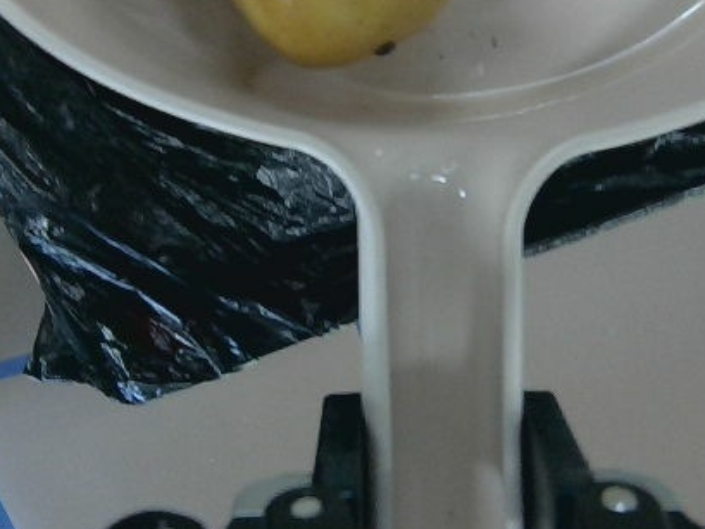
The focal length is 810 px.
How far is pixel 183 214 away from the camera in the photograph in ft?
1.11

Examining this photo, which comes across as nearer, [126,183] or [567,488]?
[567,488]

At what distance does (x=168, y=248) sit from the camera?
1.122 ft

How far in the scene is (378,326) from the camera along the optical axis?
15.5 cm

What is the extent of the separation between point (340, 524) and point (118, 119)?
25.6 cm

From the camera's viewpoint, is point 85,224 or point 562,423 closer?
point 562,423

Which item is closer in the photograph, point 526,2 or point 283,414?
point 526,2

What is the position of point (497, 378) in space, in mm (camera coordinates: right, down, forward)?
(27, 21, 151)

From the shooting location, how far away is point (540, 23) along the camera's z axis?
0.21 metres

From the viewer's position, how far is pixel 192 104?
165mm

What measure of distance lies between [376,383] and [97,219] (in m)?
0.22

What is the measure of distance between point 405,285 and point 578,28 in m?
0.10

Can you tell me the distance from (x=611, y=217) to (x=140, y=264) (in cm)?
20.8

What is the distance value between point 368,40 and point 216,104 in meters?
0.05

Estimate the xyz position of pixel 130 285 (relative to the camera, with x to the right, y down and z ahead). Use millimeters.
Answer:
(-93, 9, 344)

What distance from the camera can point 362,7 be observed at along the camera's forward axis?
0.20 m

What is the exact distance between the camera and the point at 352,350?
18.17 inches

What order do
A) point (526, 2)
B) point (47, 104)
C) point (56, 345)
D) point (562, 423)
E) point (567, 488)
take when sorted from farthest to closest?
point (56, 345), point (47, 104), point (526, 2), point (562, 423), point (567, 488)

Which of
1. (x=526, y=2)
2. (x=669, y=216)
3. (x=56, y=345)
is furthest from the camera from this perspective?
(x=669, y=216)

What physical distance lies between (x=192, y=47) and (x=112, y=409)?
308 mm

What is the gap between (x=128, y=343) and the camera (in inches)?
13.74

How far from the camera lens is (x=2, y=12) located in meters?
0.16

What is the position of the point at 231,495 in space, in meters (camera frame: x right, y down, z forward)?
(-0.072, 0.138, 0.488)
